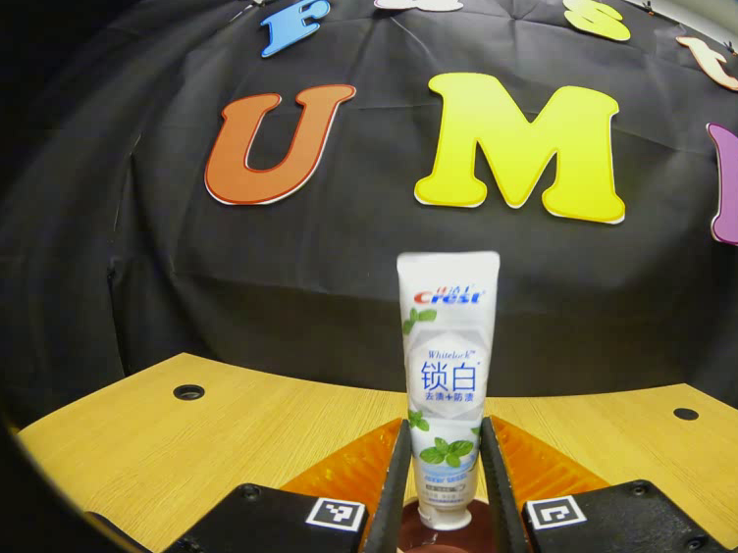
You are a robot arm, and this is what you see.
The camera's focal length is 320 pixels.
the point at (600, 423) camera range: 31.0cm
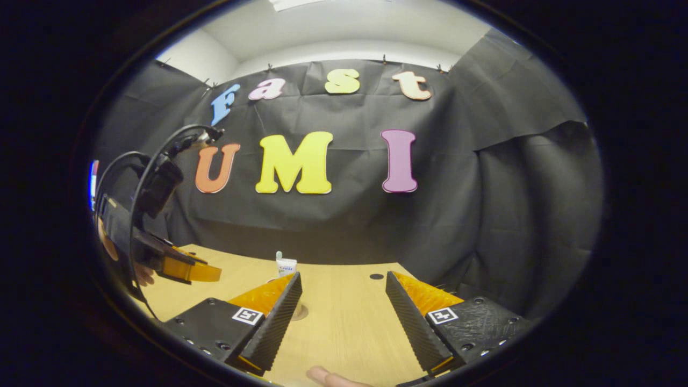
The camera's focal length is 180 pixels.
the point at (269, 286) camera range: 10.8cm
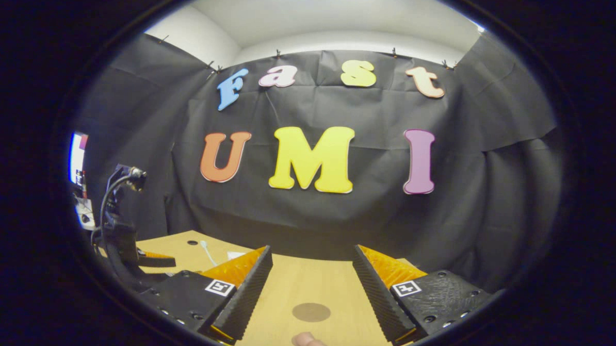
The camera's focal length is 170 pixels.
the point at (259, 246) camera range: 69.2cm
